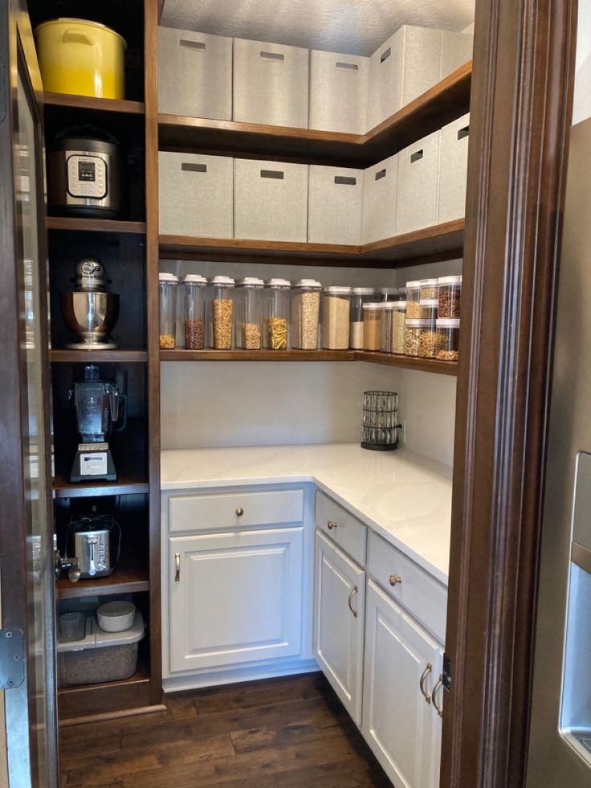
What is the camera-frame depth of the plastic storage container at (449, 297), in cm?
193.2
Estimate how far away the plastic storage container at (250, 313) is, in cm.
250.4
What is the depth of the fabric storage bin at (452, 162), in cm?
190.0
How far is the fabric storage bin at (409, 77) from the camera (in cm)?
218.9
